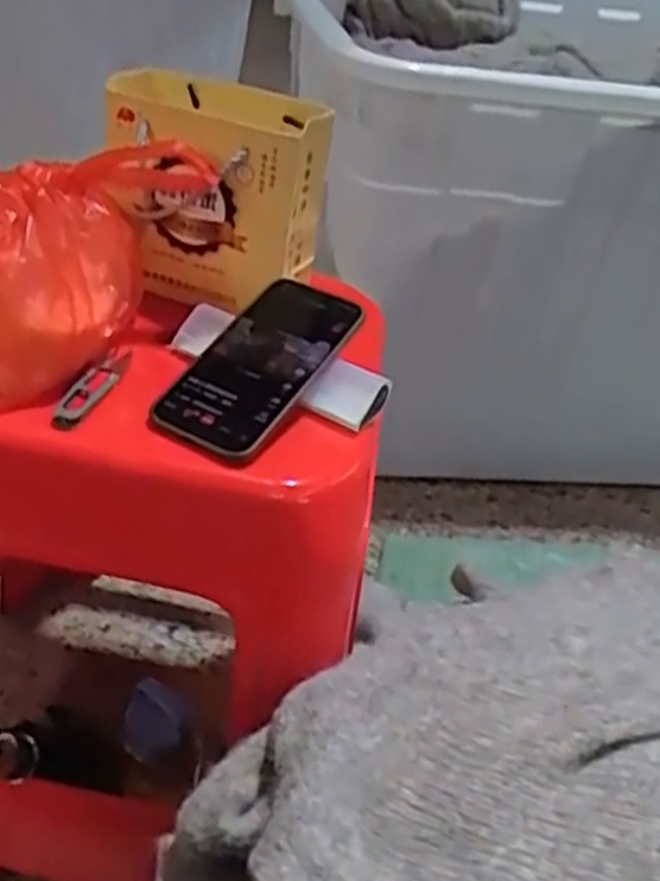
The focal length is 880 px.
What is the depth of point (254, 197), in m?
0.610
